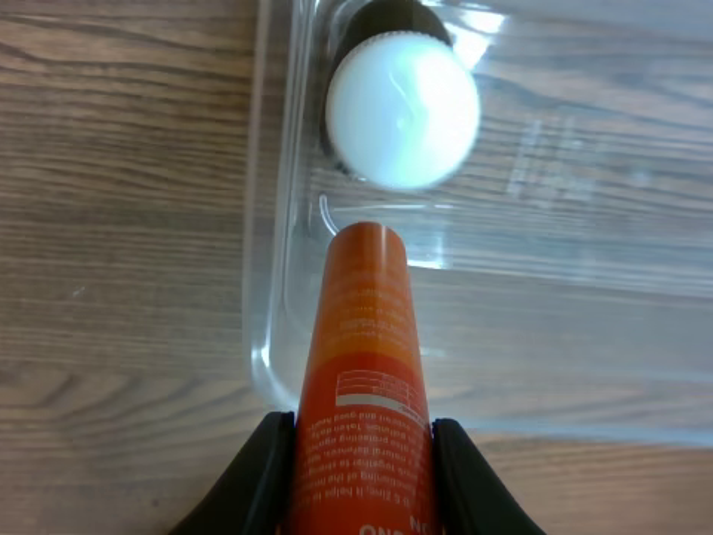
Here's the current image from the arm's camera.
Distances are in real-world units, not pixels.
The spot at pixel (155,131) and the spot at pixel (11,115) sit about 5.6 centimeters from each other.
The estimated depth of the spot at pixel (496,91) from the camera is 19.9 centimeters.
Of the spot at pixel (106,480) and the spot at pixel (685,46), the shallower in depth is the spot at pixel (685,46).
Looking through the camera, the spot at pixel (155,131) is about 19.9 centimeters away.
